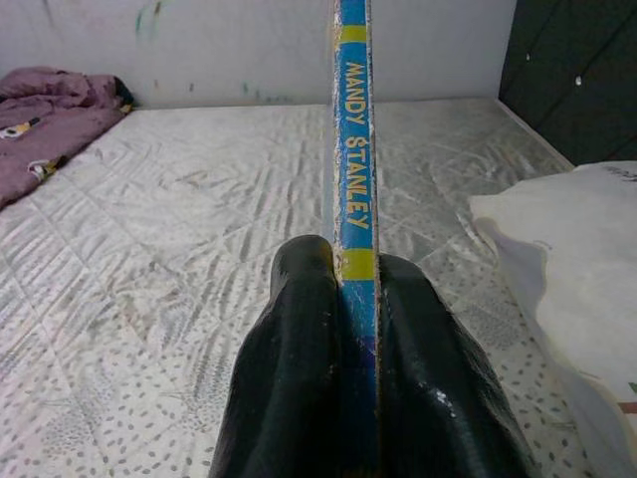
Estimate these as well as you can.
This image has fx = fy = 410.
Q: If I drew a straight line from pixel (x=378, y=362) to pixel (x=106, y=192), how long would it be, in mm? Digits only.
A: 973
Q: For the log: distance between pixel (x=550, y=365) and pixel (x=164, y=275), in mm? Digits only.
A: 561
Q: What distance separates pixel (x=362, y=211) from the camera, in mm? Digits only.
A: 84
Q: So how far is pixel (x=575, y=349) from pixel (x=362, y=211), in mm? Digits only.
A: 431
Q: Estimate how far from the lens pixel (x=575, y=349) is. Report lengths in mm. Digits only.
A: 413
Q: So how far away from us is pixel (x=58, y=174) in this picture, in mm? Digits only.
A: 994
